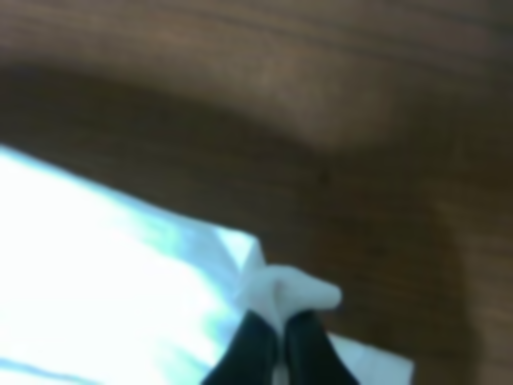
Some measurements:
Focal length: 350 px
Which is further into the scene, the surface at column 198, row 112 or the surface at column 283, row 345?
The more distant is the surface at column 198, row 112.
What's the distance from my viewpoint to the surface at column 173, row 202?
Depth: 18.3 cm.
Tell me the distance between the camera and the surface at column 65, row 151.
Estimated at 19.4 cm.
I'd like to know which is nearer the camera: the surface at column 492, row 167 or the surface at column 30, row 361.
Closer: the surface at column 492, row 167
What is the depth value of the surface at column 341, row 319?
The depth is 16.8 cm.
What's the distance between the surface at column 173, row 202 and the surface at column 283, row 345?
Close to 12.1 cm.
